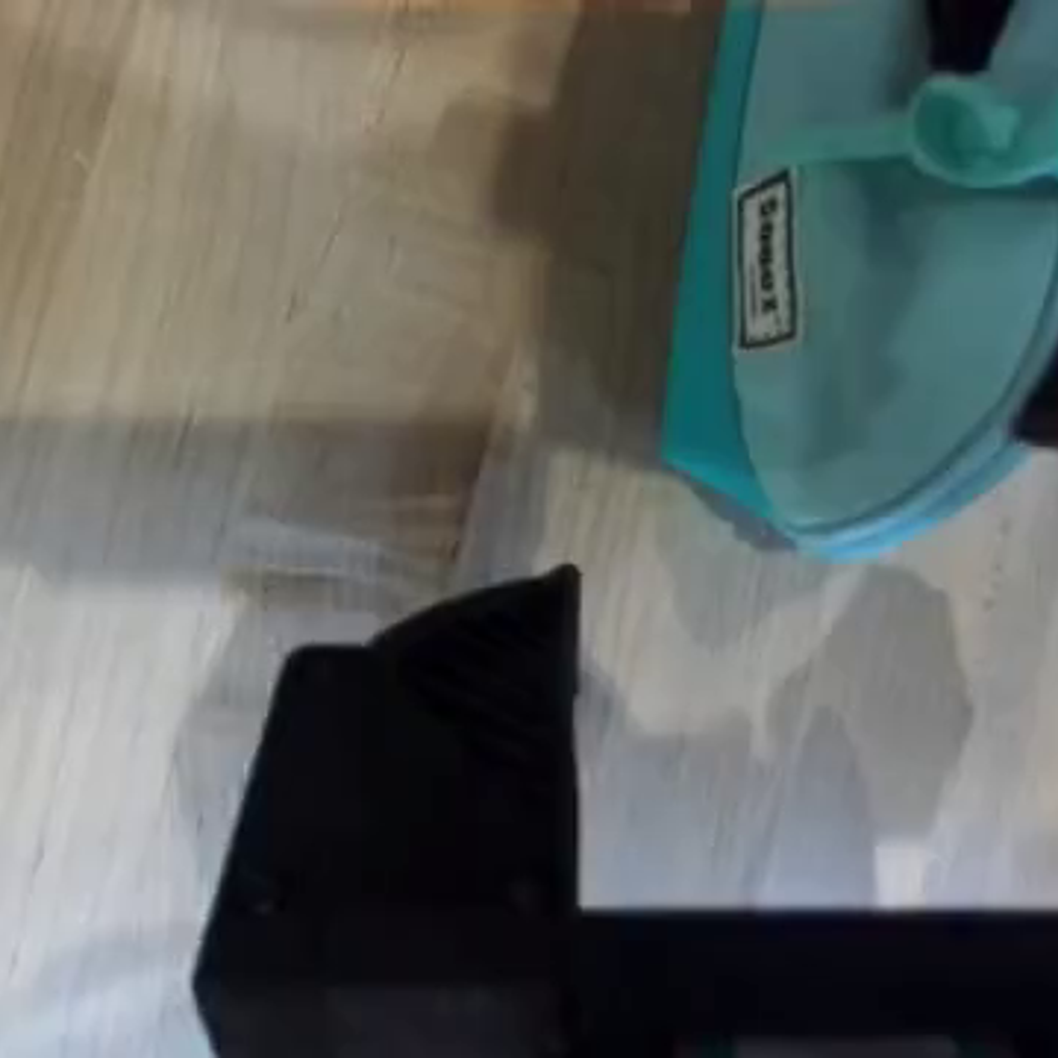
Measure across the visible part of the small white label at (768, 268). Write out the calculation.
Actual size ≈ 3.5 cm
Opposite edges: (768, 180), (768, 345)
Apparent size = 345 − 180 = 165 px
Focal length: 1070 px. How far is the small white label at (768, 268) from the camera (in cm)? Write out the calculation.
Depth = focal length × actual size / apparent size = 1070 × 3.5 / 165 = 22.7 cm
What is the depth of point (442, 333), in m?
0.235
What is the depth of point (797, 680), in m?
0.261
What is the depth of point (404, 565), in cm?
23.1
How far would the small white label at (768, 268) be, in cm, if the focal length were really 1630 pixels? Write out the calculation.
Depth = focal length × actual size / apparent size = 1630 × 3.5 / 165 = 34.6 cm
